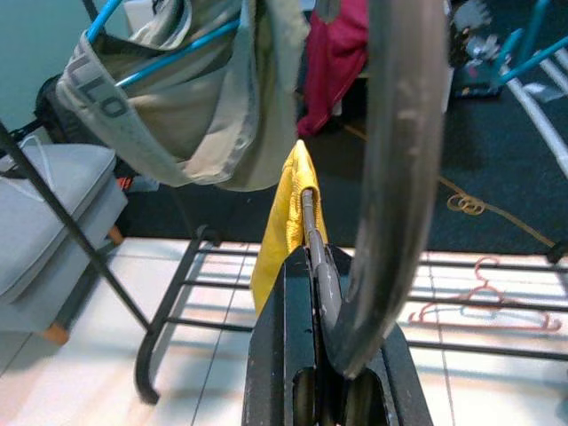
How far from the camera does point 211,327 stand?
2.907 ft

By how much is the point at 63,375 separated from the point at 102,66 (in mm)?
914

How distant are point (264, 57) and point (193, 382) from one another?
77.6cm

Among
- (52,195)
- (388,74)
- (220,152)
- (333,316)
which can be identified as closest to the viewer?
(388,74)

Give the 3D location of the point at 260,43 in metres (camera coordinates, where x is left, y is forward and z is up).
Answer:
(0.022, 0.353, 0.162)

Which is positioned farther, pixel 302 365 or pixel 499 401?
pixel 499 401

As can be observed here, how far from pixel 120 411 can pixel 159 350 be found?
0.502 ft

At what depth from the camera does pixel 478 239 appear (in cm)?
102.5

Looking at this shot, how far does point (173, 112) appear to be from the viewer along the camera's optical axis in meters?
0.351

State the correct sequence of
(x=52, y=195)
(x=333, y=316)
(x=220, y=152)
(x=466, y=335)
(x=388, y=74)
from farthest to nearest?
(x=466, y=335) → (x=52, y=195) → (x=220, y=152) → (x=333, y=316) → (x=388, y=74)

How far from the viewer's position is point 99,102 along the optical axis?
0.297 metres

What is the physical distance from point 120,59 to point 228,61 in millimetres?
99

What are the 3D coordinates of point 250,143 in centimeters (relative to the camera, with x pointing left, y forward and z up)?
(3.6, 39.4, 7.1)

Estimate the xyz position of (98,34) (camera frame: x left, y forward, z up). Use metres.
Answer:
(0.148, 0.287, 0.139)

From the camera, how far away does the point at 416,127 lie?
1.83 inches

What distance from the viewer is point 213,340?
92.7 cm

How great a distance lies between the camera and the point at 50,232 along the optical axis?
81.6 cm

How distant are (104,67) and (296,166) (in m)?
0.251

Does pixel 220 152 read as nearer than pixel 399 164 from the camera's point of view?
No

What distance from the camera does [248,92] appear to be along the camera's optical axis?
36.5cm

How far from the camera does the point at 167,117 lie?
352mm

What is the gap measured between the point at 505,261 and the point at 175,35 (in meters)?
0.999

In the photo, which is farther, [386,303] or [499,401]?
[499,401]
